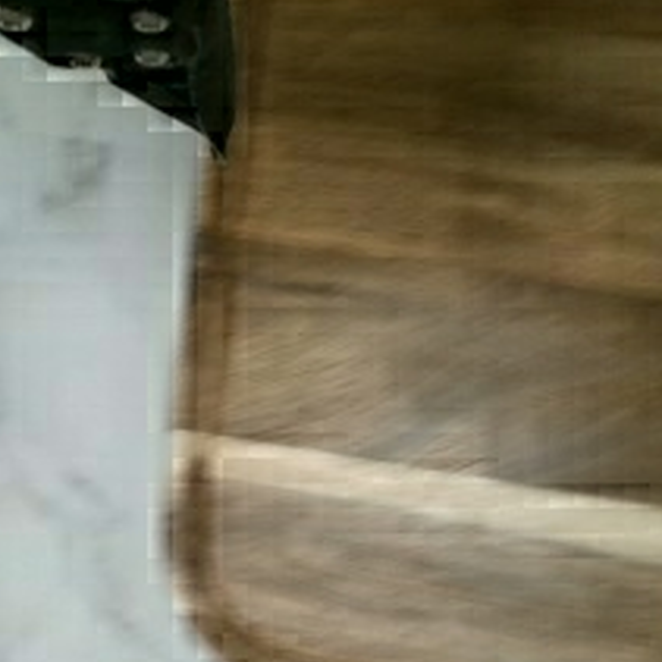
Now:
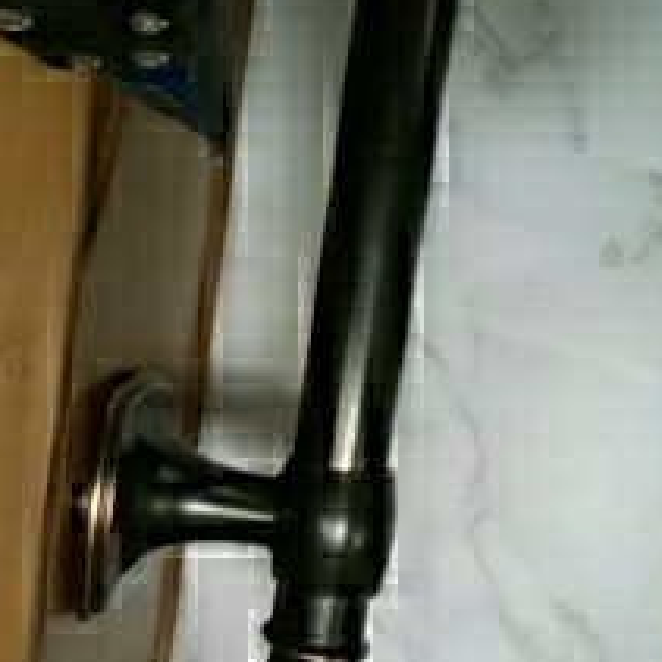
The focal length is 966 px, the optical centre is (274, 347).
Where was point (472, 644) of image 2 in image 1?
[7, 520]
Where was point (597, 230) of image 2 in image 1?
[40, 185]
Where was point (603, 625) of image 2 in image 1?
[100, 483]
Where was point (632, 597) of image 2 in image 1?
[117, 457]
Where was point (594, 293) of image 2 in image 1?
[47, 231]
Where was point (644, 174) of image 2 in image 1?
[58, 140]
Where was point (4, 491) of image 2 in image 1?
out of view
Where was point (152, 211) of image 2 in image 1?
out of view
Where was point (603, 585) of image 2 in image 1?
[95, 452]
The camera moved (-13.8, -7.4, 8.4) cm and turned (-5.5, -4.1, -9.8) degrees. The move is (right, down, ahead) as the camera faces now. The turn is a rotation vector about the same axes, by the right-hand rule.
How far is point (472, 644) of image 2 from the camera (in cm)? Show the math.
Match in image 1: (7, 520)
Lens distortion: small
Corrected for the turn = (7, 520) rotated by (5.5, 4.1, 9.8) degrees = (65, 383)
Shift in x = 65 - 472 = -407 px
Pixels from centre = 65 - 274 = -209 px
Depth = (focal length * move right - pixels from centre * move ahead) / shift = (966 * (-13.8) - (-209) * 8.4) / (-407) = (-13330.8 - (-1755.6)) / (-407) = -11575.2 / (-407) = 28.4 cm
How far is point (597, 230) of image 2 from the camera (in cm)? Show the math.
Match in image 1: (40, 185)
Lens distortion: small
Corrected for the turn = (40, 185) rotated by (5.5, 4.1, 9.8) degrees = (146, 59)
Shift in x = 146 - 597 = -451 px
Pixels from centre = 146 - 274 = -128 px
Depth = (focal length * move right - pixels from centre * move ahead) / shift = (966 * (-13.8) - (-128) * 8.4) / (-451) = (-13330.8 - (-1075.2)) / (-451) = -12255.6 / (-451) = 27.2 cm
